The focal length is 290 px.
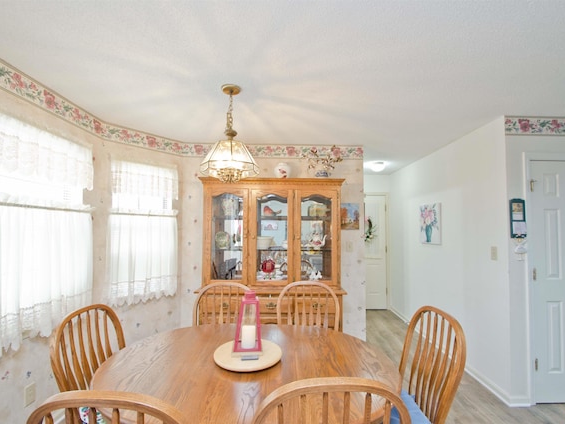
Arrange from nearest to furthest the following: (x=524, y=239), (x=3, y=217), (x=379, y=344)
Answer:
(x=3, y=217), (x=524, y=239), (x=379, y=344)

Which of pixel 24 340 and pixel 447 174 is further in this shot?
pixel 447 174

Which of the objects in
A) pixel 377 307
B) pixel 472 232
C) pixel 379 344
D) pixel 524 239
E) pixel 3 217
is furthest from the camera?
pixel 377 307

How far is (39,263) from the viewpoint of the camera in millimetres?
1892

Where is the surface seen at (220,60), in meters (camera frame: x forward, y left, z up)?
(1.62, 0.34, 0.84)

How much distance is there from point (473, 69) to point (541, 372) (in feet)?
7.93

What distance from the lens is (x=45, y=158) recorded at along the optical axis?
1965 millimetres

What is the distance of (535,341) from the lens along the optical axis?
2.30 meters

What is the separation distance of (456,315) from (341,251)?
1339mm

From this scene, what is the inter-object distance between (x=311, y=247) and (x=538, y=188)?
6.50 ft

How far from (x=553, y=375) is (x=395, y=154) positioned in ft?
8.32

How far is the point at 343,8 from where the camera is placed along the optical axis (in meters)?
1.23

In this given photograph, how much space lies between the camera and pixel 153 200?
114 inches

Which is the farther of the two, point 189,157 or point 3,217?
point 189,157

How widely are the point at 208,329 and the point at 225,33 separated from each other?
1663 millimetres

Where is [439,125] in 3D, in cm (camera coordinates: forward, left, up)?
(259, -141, 78)

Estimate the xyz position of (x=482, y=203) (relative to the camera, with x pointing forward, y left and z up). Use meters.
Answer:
(2.63, -1.83, 0.08)

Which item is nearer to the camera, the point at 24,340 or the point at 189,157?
the point at 24,340

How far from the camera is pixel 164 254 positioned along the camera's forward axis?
297 cm

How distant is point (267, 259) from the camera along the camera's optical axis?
2958mm

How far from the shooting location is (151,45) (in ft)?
4.91

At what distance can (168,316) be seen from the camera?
306cm

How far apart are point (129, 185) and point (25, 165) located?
3.08 ft
